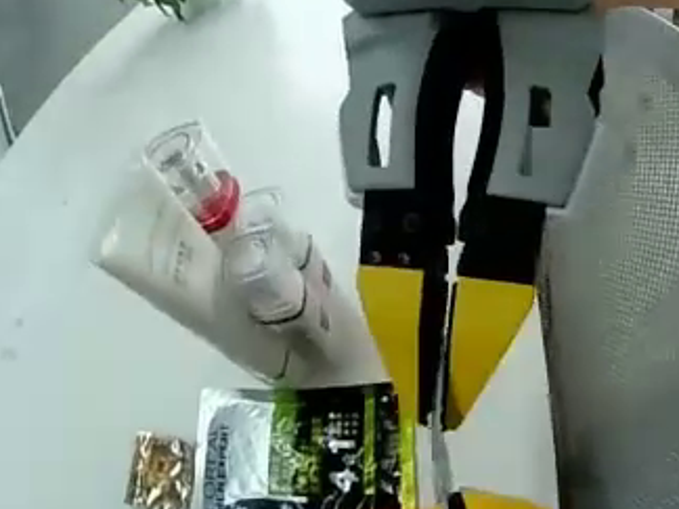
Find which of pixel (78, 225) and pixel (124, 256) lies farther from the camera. Probably pixel (78, 225).
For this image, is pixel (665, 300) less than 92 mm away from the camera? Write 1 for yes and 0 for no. 0
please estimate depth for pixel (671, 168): Looks like 199 mm.
